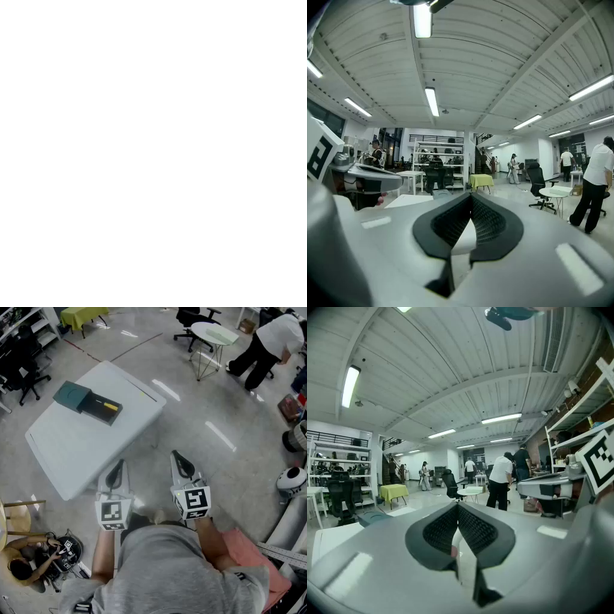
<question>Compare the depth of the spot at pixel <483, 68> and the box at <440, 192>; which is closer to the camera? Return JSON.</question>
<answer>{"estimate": "box at <440, 192>"}</answer>
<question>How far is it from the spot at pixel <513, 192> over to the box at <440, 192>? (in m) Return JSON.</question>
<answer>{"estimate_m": 3.16}</answer>
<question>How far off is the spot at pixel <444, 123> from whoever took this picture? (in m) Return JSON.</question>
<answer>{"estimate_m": 4.12}</answer>
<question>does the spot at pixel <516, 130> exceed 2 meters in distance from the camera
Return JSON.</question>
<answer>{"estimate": true}</answer>
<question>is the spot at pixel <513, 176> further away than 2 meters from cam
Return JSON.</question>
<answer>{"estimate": true}</answer>
